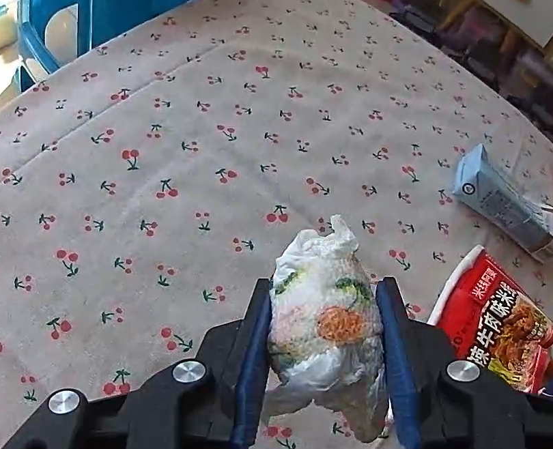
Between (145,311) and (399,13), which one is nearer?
(145,311)

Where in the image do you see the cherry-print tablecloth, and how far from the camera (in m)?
[143, 175], 0.278 m

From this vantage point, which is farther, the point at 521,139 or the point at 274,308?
the point at 521,139

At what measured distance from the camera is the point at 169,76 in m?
0.33

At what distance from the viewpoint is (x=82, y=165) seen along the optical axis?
0.27 metres

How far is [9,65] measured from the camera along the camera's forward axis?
67.3 cm

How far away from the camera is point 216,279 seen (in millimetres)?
254

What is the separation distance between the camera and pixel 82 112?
11.50 inches

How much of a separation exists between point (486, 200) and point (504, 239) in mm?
47

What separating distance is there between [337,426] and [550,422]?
0.588ft

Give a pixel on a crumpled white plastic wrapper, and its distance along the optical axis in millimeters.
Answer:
[325,325], 95 millimeters

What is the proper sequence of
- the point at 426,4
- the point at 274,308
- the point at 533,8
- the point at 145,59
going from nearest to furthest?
the point at 274,308
the point at 145,59
the point at 533,8
the point at 426,4

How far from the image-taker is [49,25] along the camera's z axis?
2.250 ft

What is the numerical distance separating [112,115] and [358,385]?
0.28 m

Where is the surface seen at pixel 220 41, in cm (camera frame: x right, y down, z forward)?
(-5.7, -17.2, 37.4)

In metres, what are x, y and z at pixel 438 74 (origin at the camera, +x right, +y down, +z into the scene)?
(0.186, -0.174, 0.440)

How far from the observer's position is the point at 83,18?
42.4 cm

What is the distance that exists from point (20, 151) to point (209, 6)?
261 mm

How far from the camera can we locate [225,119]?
12.70 inches
